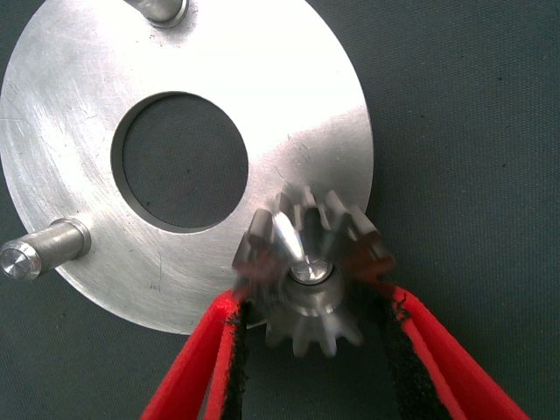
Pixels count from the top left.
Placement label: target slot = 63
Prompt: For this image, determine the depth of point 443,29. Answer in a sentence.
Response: In camera coordinates, point 443,29 has a depth of 110 millimetres.

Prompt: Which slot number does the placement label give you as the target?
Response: The target slot is 63.

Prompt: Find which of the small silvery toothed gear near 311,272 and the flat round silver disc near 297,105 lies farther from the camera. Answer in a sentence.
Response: Comparing the small silvery toothed gear near 311,272 with the flat round silver disc near 297,105, the object at greater depth is the flat round silver disc.

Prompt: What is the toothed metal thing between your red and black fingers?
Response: A small metal gear

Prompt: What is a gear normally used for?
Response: It is used to pass rotation and torque from one part of a machine to another.

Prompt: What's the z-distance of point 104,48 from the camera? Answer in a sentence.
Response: Along the camera's viewing axis, point 104,48 is 113 millimetres out.

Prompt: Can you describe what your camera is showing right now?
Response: A red and black gripper is holding a small metal gear over a round silver plate that has a central hole and upright pins, all on a dark surface.

